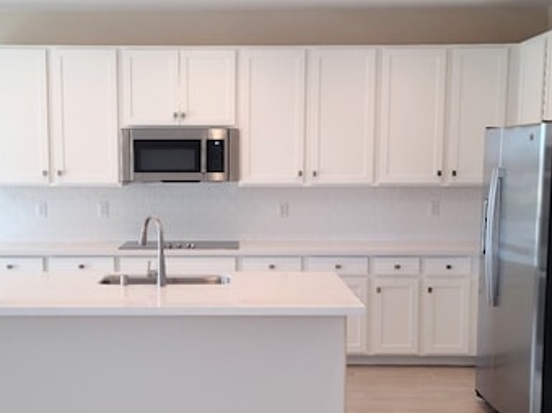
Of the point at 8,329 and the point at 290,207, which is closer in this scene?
the point at 8,329

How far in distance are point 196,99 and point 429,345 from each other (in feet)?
8.40

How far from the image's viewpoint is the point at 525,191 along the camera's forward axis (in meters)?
4.10

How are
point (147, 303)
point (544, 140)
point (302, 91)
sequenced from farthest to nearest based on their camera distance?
point (302, 91), point (544, 140), point (147, 303)

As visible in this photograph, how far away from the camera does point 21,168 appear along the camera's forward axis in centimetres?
548

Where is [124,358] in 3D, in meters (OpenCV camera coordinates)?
(-0.75, 0.75, 3.51)

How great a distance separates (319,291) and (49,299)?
1.32 meters

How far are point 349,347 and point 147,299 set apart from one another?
95.9 inches

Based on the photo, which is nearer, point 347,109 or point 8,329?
point 8,329

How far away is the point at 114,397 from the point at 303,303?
1068 millimetres

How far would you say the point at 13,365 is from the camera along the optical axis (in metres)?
3.46

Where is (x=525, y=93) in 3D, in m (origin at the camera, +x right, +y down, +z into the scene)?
(1.79, -0.81, 5.36)

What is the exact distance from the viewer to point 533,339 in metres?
4.00

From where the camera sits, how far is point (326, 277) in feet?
13.4

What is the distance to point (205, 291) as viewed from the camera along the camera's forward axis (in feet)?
11.7

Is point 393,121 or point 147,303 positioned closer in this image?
point 147,303

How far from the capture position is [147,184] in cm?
579

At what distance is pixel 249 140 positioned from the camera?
18.2ft

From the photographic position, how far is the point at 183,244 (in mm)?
5683

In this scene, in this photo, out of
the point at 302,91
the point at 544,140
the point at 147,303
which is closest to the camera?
the point at 147,303

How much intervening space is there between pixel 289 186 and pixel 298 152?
29 centimetres

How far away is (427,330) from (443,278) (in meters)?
0.41

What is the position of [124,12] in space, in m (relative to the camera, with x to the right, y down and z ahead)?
(-1.20, -1.53, 5.72)
